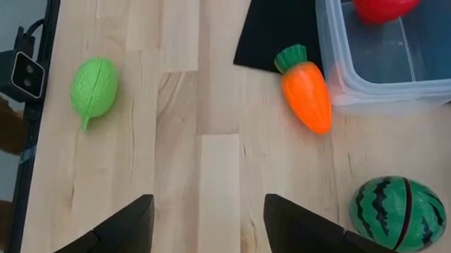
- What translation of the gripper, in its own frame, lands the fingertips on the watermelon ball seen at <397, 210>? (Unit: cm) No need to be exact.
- Right by 14 centimeters; down by 5 centimeters; forward by 8 centimeters
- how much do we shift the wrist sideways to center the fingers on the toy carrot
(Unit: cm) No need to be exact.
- Right by 10 centimeters
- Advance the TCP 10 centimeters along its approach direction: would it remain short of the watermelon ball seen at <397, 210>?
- Nope
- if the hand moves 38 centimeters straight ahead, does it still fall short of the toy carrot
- Nope
